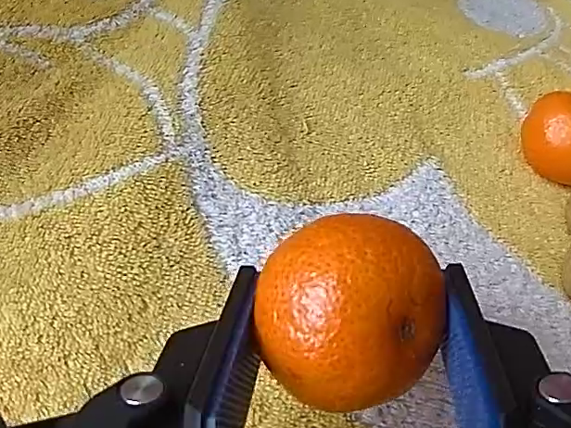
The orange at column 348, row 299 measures 1.4 in across.
